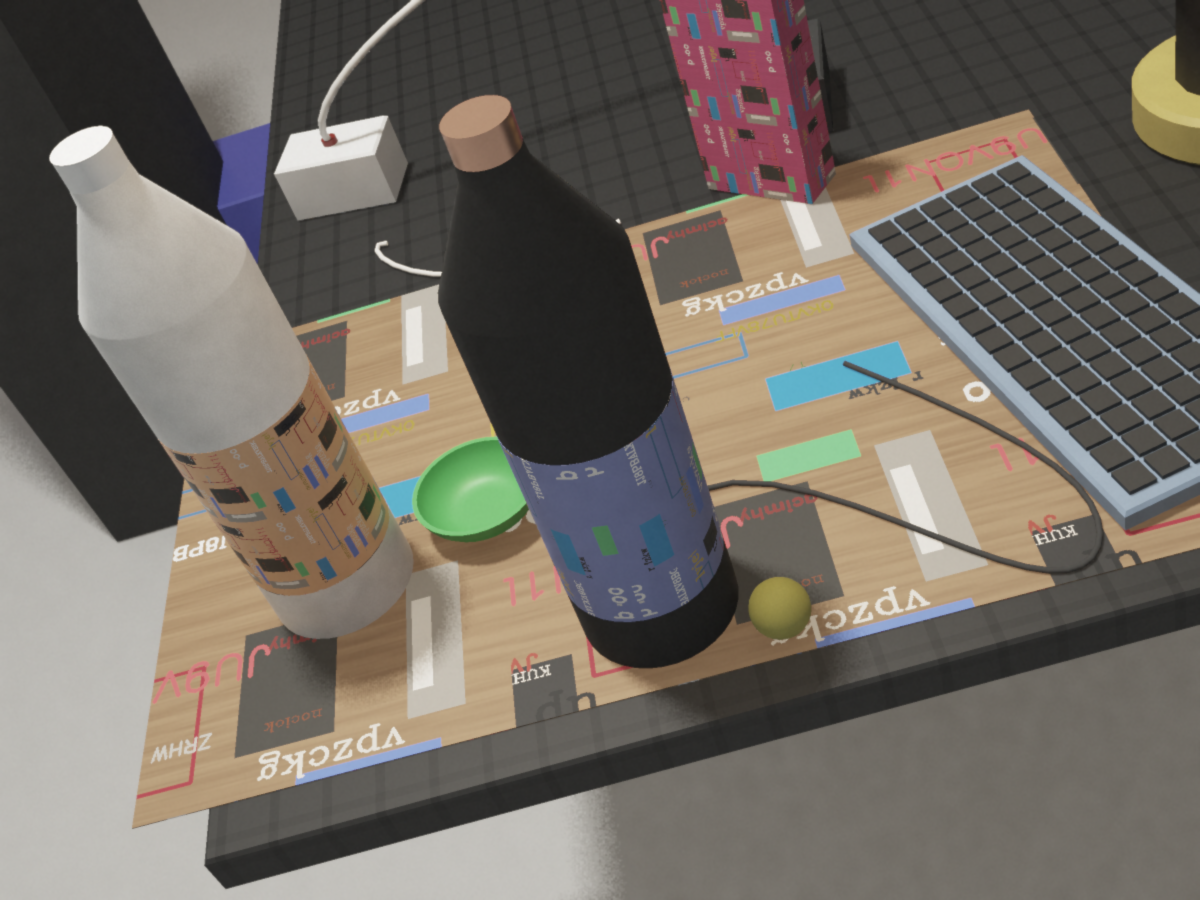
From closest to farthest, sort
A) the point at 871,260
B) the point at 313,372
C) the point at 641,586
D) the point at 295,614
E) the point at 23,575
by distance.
1. the point at 641,586
2. the point at 313,372
3. the point at 295,614
4. the point at 871,260
5. the point at 23,575

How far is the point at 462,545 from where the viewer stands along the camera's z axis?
0.85 meters

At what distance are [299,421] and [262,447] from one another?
24 mm

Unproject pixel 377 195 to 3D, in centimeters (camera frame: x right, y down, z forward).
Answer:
(-17.8, -20.4, 114.2)

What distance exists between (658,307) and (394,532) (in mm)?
252

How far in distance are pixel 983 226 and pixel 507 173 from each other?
0.43 m

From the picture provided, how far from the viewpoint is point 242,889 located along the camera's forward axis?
174.3cm

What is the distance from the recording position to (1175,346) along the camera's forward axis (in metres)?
0.78

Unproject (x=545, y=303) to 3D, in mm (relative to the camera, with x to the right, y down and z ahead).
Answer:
(-22, -60, 585)

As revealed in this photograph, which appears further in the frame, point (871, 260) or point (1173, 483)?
point (871, 260)

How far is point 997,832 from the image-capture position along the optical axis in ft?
5.03

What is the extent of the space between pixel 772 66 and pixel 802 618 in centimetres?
39.3

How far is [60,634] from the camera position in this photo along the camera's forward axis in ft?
7.09

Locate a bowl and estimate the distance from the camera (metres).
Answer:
[469,493], 0.873 metres

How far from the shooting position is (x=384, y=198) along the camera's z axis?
1.14 m

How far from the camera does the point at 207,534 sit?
918 millimetres

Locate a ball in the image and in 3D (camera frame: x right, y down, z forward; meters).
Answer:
(779, 608), at (0.090, 0.080, 0.714)

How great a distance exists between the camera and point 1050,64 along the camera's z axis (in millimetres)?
1038

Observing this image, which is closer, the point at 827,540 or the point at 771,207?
the point at 827,540
